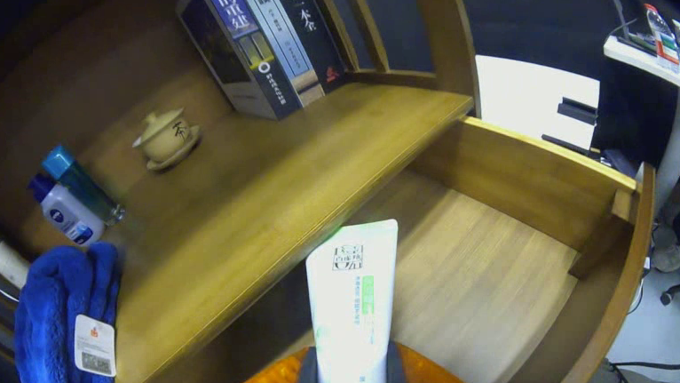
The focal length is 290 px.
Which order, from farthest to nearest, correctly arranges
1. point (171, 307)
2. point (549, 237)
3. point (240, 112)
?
point (240, 112)
point (549, 237)
point (171, 307)

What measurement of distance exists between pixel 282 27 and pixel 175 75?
0.20m

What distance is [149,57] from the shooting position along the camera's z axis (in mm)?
321

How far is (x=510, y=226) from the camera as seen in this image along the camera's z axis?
0.28 meters

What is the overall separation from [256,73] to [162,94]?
0.19m

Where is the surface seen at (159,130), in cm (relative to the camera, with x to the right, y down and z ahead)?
(-23.2, -10.1, 31.8)

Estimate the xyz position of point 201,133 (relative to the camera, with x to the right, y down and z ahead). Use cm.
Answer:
(-21.1, -10.9, 40.5)

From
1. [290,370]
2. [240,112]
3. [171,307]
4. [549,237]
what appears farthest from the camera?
[240,112]

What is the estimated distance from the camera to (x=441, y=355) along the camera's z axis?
8.33 inches

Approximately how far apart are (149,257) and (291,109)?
0.782 feet

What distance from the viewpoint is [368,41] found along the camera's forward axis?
1.043 ft

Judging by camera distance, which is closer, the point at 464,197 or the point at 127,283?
the point at 127,283

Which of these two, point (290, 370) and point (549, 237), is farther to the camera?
point (549, 237)

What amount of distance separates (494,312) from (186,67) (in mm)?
543

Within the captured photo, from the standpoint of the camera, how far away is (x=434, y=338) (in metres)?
0.23

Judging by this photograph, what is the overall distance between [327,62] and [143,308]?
0.36 m

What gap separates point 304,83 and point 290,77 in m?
0.02

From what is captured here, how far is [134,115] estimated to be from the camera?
34.5cm

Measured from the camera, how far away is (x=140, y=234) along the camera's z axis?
9.44 inches

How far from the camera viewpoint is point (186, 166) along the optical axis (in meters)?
0.32

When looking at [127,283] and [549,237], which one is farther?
[549,237]

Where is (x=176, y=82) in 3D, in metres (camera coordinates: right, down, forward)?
(-0.250, -0.204, 0.368)

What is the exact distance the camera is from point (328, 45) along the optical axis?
333 mm
